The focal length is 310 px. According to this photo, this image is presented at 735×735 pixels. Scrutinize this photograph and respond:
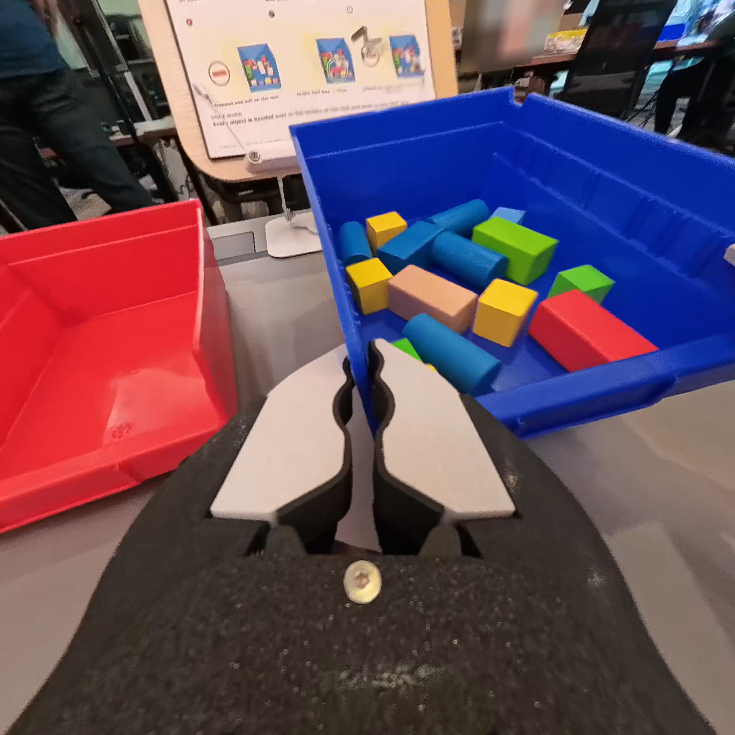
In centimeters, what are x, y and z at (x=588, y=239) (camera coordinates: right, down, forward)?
(16.3, -9.5, 22.8)

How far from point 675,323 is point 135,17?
21.717 feet

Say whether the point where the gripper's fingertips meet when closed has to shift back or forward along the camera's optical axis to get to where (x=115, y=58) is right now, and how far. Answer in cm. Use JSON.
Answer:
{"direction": "forward", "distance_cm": 113.2}

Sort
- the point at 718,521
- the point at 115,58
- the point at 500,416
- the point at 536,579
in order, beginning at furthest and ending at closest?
1. the point at 115,58
2. the point at 718,521
3. the point at 500,416
4. the point at 536,579

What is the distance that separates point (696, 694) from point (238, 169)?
0.53 m

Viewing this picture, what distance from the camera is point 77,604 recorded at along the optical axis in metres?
0.17

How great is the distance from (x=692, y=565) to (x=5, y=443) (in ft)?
1.58

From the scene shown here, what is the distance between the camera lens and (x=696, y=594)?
15.5cm

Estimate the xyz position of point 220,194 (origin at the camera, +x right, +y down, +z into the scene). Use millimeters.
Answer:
(-715, -842, 1498)

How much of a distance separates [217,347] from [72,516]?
0.15 meters

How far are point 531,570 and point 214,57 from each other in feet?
1.66

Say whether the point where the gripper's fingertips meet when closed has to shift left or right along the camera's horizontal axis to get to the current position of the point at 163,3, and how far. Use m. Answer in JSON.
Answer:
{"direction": "left", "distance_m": 0.210}

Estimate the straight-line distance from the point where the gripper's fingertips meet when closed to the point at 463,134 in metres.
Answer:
0.27

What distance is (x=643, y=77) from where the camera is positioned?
2.04 meters

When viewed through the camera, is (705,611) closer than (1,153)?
Yes

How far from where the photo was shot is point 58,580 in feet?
0.60

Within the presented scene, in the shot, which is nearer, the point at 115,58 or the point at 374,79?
the point at 374,79

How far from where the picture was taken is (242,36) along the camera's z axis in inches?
13.24

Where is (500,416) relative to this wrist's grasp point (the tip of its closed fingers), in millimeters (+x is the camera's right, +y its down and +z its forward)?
(55, 30, -19)

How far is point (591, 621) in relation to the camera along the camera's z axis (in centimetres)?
4.8

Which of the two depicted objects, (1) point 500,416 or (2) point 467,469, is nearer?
(2) point 467,469

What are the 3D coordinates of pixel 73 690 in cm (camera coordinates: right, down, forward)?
(-4.0, 4.4, 4.2)

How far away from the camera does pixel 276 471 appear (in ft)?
0.23

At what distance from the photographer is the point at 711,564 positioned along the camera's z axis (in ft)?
0.54

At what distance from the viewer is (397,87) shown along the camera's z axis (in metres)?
0.38

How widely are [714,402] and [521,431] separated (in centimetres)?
21.3

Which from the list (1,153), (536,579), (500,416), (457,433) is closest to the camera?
(536,579)
